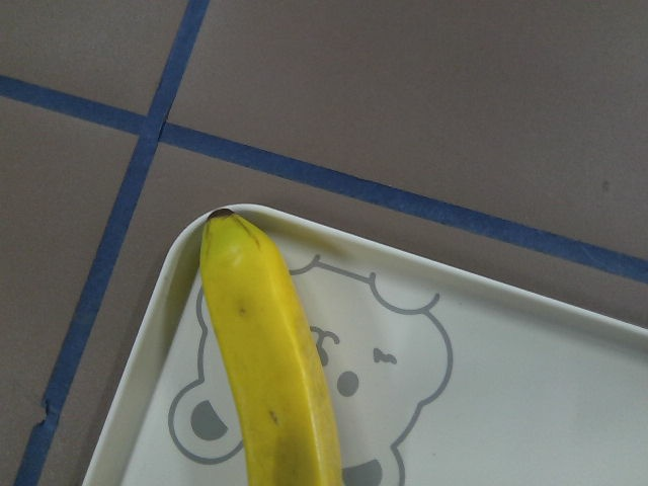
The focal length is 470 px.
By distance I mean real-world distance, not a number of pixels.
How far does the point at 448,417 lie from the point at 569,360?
57 millimetres

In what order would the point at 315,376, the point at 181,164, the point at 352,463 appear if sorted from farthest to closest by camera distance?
the point at 181,164, the point at 352,463, the point at 315,376

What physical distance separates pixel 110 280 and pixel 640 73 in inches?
10.22

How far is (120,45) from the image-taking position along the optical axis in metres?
0.225

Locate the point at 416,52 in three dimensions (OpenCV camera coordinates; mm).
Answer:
(43, -91, 220)

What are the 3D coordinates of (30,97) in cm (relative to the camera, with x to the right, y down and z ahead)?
(-14.0, -7.0, 22.3)

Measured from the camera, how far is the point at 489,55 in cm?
21.9

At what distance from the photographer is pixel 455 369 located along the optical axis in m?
0.200

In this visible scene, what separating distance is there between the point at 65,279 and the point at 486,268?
0.187 metres

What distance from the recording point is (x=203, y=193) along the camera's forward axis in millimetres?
214

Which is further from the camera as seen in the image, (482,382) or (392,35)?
(392,35)

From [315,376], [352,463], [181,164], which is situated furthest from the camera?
[181,164]

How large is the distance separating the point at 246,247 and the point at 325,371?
0.215 ft

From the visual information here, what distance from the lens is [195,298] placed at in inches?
8.11

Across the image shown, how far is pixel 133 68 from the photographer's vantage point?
0.223 meters

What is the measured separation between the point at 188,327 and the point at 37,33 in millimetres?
162

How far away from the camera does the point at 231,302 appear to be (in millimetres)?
172

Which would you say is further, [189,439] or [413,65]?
[413,65]

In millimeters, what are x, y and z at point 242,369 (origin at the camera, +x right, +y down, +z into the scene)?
(-29, 44, 168)

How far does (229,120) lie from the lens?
219 millimetres

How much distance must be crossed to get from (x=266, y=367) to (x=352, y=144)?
0.107m

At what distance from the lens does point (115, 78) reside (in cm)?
22.3

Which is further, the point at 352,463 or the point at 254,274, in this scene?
the point at 352,463
